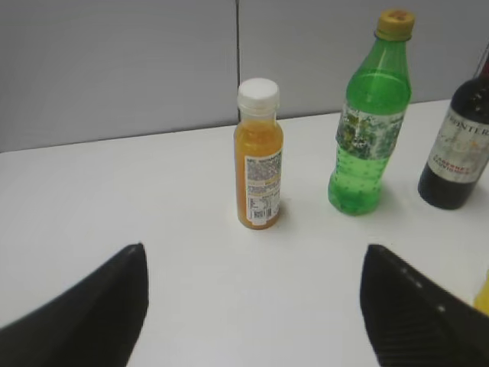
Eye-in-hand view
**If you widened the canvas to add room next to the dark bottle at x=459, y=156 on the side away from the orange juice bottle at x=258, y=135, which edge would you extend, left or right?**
Right

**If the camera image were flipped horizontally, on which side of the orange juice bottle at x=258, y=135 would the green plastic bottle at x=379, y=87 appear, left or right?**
Left

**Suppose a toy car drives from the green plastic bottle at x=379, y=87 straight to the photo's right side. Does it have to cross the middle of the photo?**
No

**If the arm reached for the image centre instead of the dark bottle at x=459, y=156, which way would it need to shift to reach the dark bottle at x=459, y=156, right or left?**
Right

